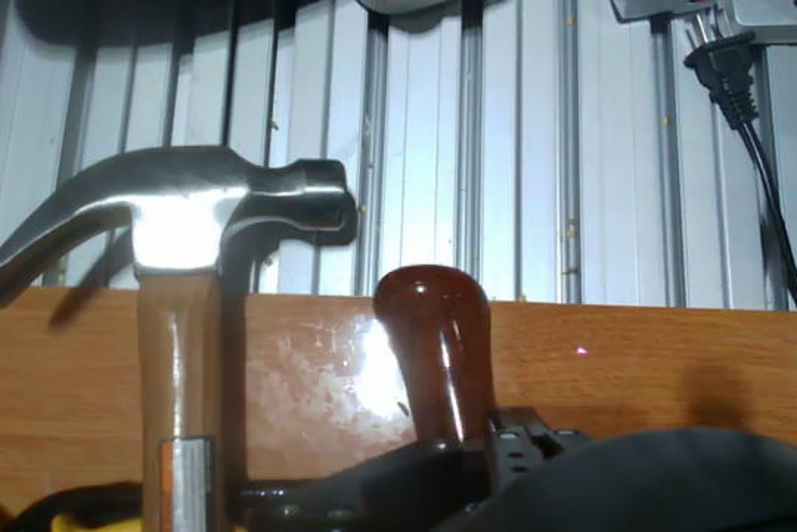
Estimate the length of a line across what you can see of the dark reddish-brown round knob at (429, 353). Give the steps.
Real size ≈ 3.4 cm
Edges: (395, 355), (488, 350)
Apparent size = √((488 - 395)² + (355 - 350)²) = 93 px
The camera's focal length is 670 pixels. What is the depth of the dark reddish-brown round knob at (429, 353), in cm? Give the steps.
Depth = focal length · real size / apparent size = 670 · 3.4 / 93 = 24.5 cm
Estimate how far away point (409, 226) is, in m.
0.303
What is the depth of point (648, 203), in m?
0.304
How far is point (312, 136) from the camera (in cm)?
31.2
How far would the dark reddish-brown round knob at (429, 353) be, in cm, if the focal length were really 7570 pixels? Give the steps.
Depth = focal length · real size / apparent size = 7570 · 3.4 / 93 = 276.8 cm
